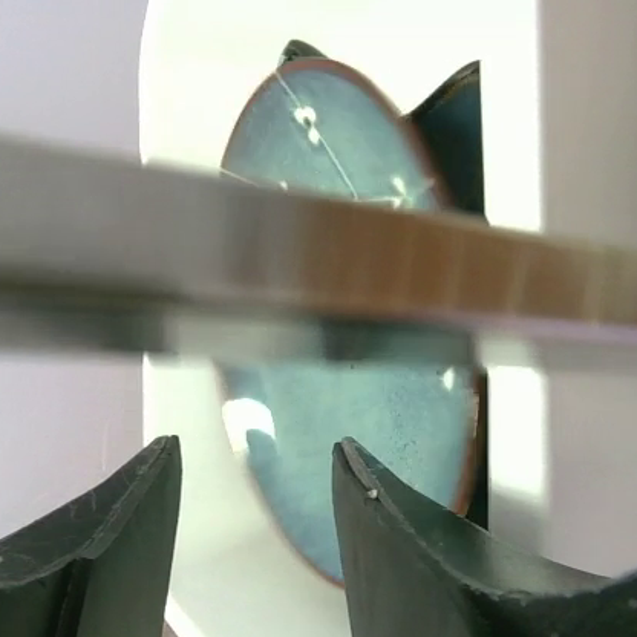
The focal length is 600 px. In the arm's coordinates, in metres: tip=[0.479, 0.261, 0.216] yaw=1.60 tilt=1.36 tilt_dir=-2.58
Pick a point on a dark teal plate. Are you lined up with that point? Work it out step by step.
Dark teal plate: at (316, 130)
Spot straight below the gripper: (467, 449)
Offset right in the image ≈ -0.062 m
Offset up in the image ≈ 0.127 m
Image right, in the arm's axes = (cos(yaw), sin(yaw)) = (cos(1.60), sin(1.60)) = (-0.029, 1.000)
Image up, in the arm's axes = (-sin(yaw), cos(yaw)) = (-1.000, -0.029)
Move = offset right × image right + offset up × image up = -0.062 × (-0.029, 1.000) + 0.127 × (-1.000, -0.029) = (-0.125, -0.066) m
Target = tip + move = (0.479, 0.261) + (-0.125, -0.066) = (0.354, 0.195) m
Length of the move = √((-0.125)² + (-0.066)²) = 0.141 m
Lined up (within 0.02 m)? 0.141 ≥ 0.02, so no
